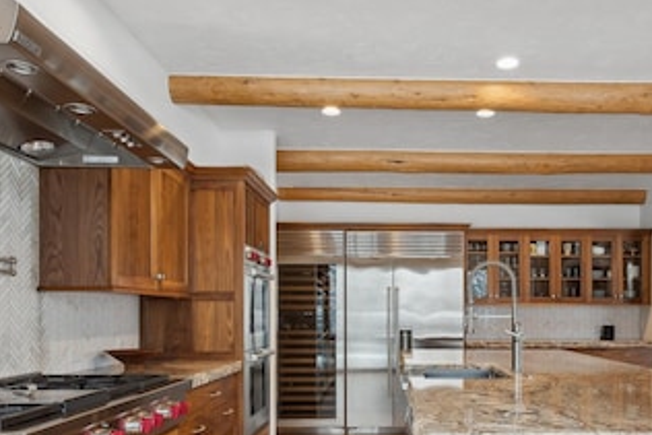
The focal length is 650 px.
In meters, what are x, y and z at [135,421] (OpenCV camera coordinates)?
(-0.64, 0.70, 2.25)

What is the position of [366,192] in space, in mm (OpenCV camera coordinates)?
(461, -244, 7078)

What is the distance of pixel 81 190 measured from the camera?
3.24 meters

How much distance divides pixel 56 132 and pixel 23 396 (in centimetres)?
102

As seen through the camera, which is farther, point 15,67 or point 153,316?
point 153,316

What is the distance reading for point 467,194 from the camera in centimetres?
698

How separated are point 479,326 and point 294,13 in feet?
16.2

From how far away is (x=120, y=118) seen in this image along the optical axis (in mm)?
2463

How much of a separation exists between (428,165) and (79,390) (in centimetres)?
388

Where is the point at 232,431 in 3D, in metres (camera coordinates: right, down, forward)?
(-0.54, 1.26, 3.76)

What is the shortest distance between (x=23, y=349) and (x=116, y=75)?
136 centimetres

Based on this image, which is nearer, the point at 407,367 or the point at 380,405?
the point at 407,367

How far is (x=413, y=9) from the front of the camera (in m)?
3.12

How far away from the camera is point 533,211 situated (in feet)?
24.5

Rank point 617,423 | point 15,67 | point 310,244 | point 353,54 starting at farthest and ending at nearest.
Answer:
point 310,244, point 353,54, point 15,67, point 617,423

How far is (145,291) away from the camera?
11.3ft

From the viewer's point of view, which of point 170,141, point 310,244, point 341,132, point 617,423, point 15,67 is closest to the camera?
point 617,423

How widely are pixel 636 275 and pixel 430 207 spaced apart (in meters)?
2.51

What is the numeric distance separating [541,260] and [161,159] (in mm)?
5425

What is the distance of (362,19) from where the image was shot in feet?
10.7

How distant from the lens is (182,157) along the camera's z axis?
305 centimetres

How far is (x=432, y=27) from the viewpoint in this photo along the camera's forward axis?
3317 mm

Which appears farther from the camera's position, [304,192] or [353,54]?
[304,192]
